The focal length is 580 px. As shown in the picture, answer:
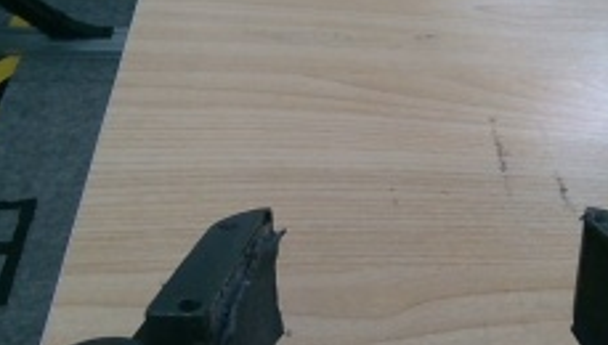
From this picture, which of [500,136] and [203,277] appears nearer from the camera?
[203,277]

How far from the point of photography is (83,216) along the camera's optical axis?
19.7 cm

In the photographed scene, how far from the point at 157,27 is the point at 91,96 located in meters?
0.93

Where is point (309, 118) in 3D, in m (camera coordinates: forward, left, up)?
(0.231, -0.003, 0.021)

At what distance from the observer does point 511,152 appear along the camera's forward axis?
0.22 meters

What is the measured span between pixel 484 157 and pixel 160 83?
132mm

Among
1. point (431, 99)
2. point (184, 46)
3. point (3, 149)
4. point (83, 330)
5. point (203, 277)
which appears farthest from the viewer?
point (3, 149)

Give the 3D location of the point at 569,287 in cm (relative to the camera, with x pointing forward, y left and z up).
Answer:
(17.7, -8.6, -3.7)

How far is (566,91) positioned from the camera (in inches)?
9.57

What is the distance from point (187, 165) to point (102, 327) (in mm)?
66

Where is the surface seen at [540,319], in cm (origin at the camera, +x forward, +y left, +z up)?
(16.9, -7.3, -4.6)

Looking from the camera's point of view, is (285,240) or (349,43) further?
(349,43)

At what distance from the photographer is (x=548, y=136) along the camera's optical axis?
225 mm

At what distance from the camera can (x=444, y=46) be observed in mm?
264

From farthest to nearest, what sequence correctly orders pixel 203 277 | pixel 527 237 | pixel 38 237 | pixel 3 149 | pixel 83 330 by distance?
pixel 3 149
pixel 38 237
pixel 527 237
pixel 83 330
pixel 203 277

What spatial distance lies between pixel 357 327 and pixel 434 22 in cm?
16.7

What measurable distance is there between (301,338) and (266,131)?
0.288ft

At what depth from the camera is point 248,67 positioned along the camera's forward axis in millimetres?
251

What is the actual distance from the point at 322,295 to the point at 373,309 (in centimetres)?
1.6

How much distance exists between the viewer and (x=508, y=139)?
224mm

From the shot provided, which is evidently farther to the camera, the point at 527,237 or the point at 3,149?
the point at 3,149

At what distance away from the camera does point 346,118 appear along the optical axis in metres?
0.23

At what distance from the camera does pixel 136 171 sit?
0.21 meters
